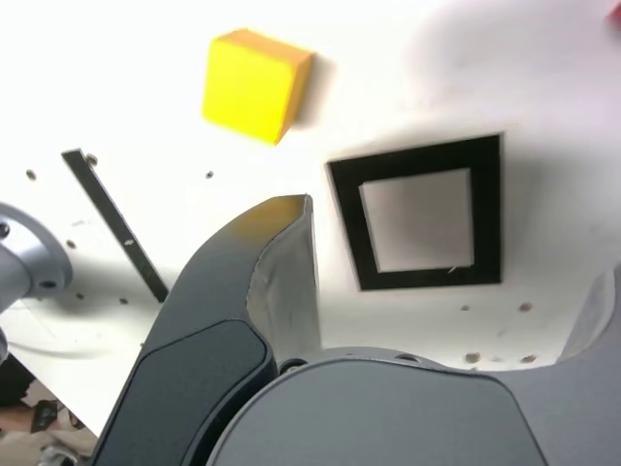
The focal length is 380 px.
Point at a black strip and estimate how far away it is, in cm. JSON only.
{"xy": [475, 154], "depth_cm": 20.7}
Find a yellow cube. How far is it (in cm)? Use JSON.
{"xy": [257, 73], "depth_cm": 16.8}
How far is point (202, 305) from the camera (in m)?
0.081
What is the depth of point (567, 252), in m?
0.229
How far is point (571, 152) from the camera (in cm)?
19.5
